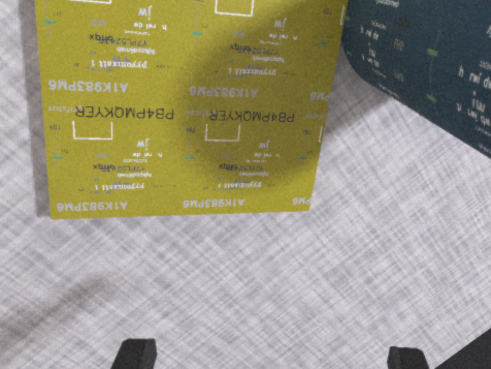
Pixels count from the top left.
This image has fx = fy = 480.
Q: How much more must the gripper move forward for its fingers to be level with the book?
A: 9 cm
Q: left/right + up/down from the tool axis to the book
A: left: 4 cm, then up: 4 cm
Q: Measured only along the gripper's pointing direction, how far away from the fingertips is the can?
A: 5 cm
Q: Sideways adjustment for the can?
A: right: 5 cm
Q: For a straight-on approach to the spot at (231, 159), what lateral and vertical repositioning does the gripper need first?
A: left: 2 cm, then up: 1 cm
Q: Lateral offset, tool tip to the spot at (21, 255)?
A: left: 12 cm
